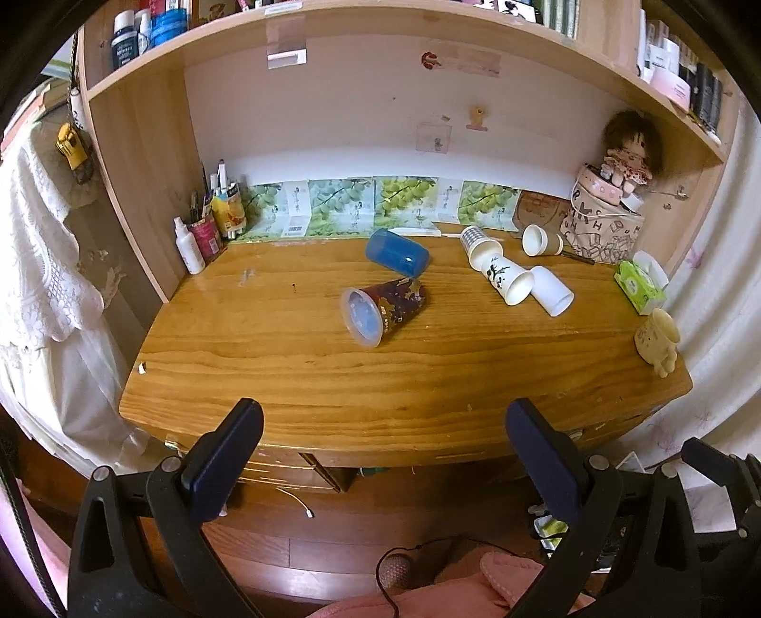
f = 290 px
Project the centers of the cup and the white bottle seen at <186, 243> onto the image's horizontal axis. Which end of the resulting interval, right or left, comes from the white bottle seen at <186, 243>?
left

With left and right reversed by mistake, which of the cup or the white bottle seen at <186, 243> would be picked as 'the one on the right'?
the white bottle

